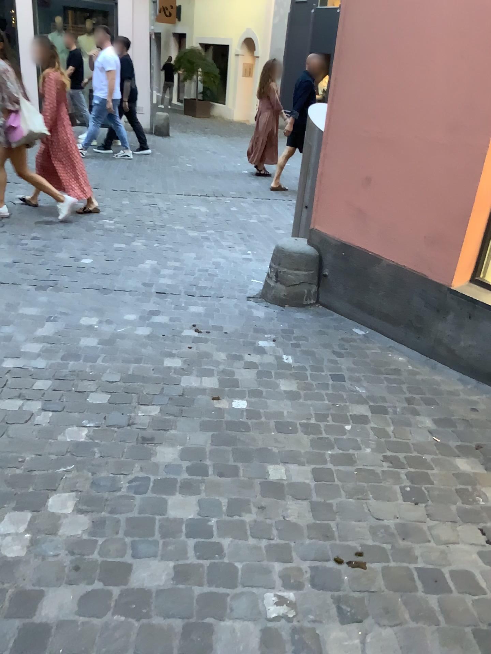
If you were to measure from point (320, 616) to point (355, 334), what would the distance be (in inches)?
81.4

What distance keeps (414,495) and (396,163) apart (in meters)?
1.87

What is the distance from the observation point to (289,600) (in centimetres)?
148

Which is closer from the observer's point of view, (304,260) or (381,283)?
(381,283)

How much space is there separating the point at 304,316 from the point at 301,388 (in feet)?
3.22

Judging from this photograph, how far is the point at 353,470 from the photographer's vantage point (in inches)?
81.1

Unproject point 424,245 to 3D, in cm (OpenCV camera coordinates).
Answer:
(99, -41, 297)

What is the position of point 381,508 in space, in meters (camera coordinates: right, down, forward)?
(0.47, 0.65, 1.87)

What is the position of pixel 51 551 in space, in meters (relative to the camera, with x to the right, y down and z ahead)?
(-0.56, 0.67, 1.57)

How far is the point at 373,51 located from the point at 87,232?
291 cm

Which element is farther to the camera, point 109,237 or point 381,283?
point 109,237

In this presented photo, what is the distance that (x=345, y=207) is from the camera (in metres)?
3.43

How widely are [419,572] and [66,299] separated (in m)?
2.66

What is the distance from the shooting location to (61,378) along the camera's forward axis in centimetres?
254

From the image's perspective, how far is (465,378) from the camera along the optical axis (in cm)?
284

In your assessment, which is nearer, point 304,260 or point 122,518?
point 122,518

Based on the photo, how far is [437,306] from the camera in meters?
2.95

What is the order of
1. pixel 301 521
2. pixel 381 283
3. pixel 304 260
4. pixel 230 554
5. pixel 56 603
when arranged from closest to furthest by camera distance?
pixel 56 603, pixel 230 554, pixel 301 521, pixel 381 283, pixel 304 260

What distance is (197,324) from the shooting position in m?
3.29

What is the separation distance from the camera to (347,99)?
326cm

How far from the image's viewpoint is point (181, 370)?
2.71 metres

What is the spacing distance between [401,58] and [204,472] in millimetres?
2356

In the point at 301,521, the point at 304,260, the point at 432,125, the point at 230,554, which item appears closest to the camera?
the point at 230,554
